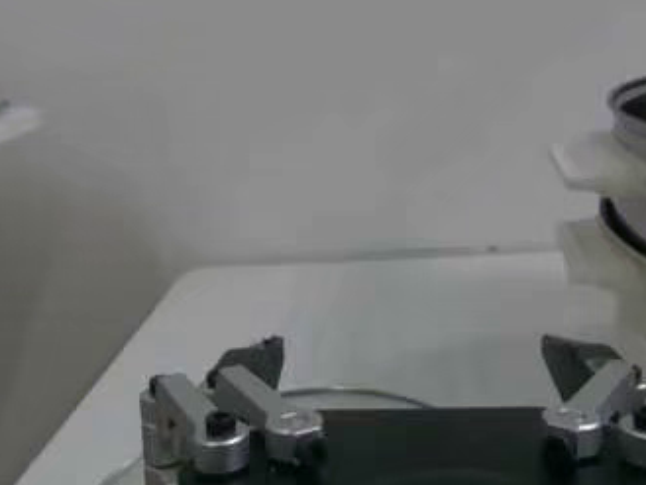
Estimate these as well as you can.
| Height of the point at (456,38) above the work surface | 234 mm |
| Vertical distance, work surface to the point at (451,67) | 205 mm |
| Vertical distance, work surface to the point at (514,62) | 206 mm |
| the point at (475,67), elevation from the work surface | 203 mm |
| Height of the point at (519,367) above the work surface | 0 mm |
